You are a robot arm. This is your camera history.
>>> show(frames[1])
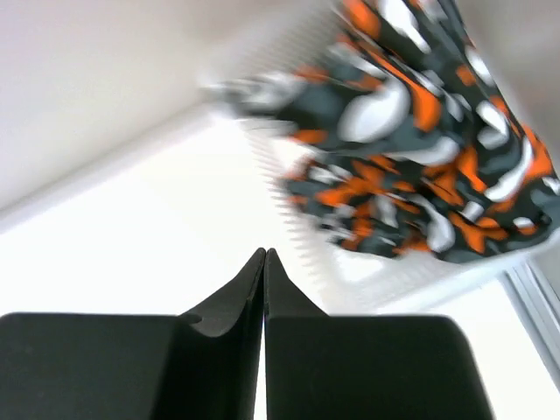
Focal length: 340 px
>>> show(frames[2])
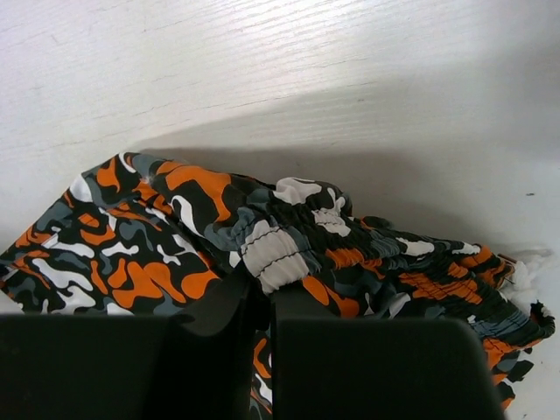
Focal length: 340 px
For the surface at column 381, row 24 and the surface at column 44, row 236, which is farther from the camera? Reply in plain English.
The surface at column 44, row 236 is the more distant one.
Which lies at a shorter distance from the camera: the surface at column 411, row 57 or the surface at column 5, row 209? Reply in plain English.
It's the surface at column 411, row 57.
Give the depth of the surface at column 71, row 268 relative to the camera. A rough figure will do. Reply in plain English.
Approximately 13 inches.
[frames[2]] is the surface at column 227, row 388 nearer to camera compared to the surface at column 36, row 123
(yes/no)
yes
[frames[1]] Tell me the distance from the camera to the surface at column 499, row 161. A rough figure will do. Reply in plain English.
Somewhere near 11 inches.
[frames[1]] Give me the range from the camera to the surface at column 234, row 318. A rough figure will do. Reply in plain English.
Estimated at 3 inches.
